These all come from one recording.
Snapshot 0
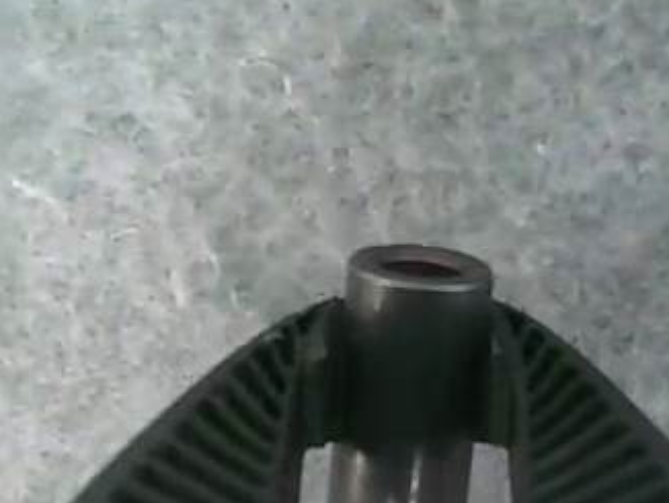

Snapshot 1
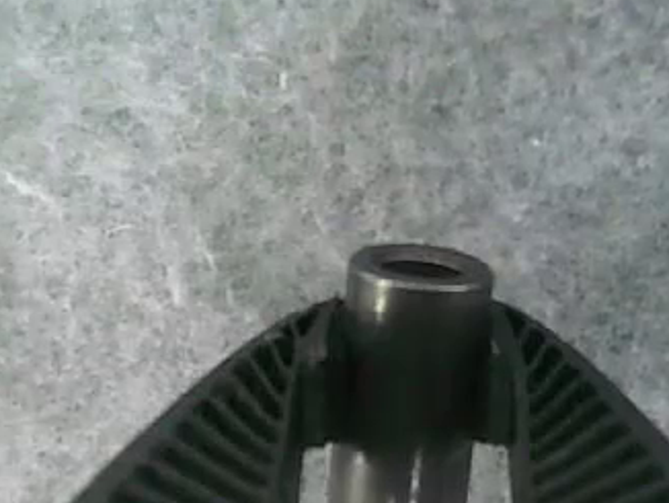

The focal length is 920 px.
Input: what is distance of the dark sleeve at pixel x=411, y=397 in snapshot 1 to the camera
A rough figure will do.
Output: 12 centimetres
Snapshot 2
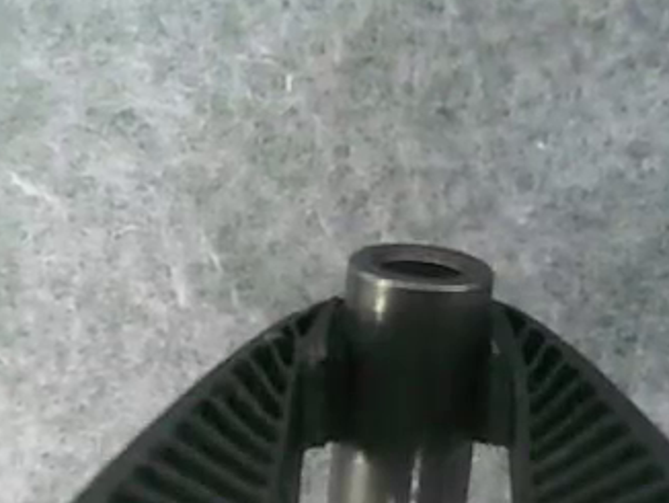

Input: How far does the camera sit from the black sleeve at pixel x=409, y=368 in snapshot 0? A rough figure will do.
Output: 12 centimetres
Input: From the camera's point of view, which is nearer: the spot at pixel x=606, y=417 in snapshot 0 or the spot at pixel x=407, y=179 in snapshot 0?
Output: The spot at pixel x=606, y=417 in snapshot 0
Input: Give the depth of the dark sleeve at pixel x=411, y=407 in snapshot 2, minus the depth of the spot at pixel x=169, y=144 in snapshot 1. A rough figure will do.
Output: -4 centimetres
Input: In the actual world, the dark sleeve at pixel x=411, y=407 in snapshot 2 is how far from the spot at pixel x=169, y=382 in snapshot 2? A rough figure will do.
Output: 6 centimetres
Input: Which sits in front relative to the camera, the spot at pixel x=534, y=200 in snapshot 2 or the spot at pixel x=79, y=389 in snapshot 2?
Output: The spot at pixel x=534, y=200 in snapshot 2
